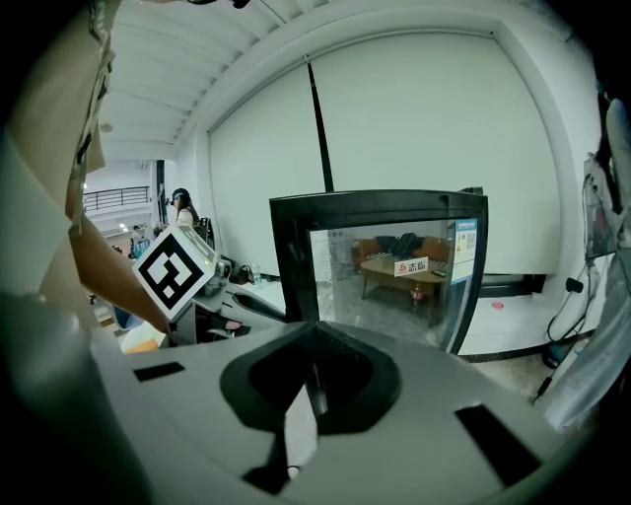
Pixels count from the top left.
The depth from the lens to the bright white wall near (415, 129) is 688 mm.
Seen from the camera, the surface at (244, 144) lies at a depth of 1333 mm.
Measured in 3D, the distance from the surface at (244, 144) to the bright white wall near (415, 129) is 1602 mm.
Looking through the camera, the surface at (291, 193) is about 1189 mm away.
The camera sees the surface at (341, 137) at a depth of 933 mm.
